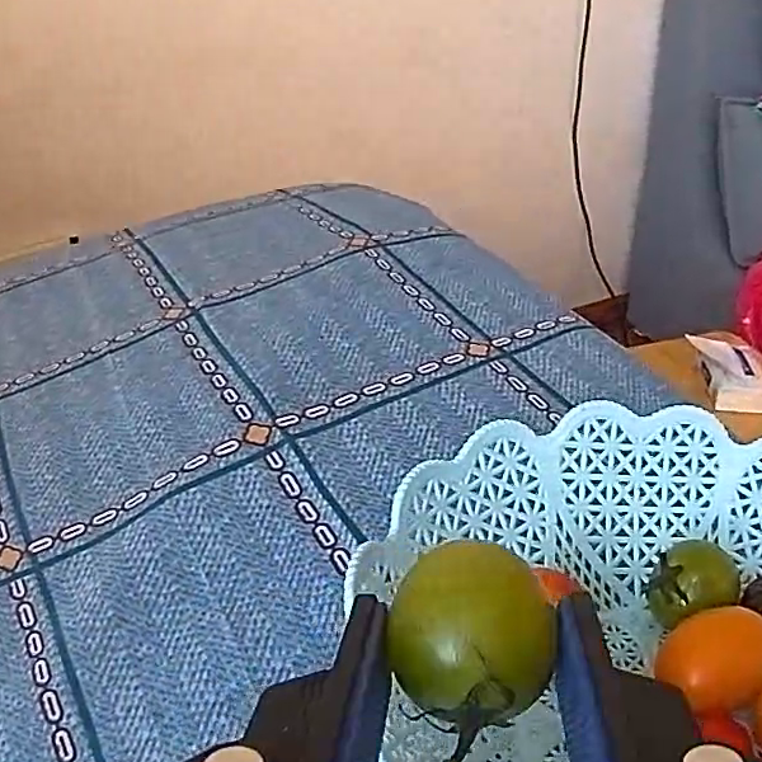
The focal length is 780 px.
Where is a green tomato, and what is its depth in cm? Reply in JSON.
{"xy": [695, 574], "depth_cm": 26.3}
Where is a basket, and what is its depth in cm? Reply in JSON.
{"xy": [589, 499], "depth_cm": 29.7}
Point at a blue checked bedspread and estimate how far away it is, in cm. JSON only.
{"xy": [24, 528], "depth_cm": 30.0}
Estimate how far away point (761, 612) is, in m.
0.260
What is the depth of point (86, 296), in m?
0.448
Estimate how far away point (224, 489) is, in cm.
32.3
